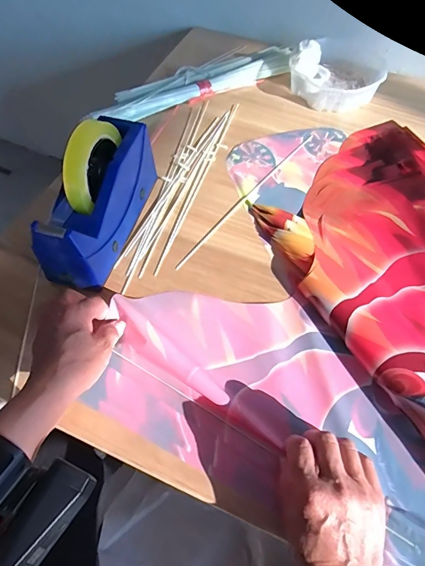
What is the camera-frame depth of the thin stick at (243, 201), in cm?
55.3
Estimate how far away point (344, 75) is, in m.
0.63
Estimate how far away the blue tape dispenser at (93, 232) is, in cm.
45.9
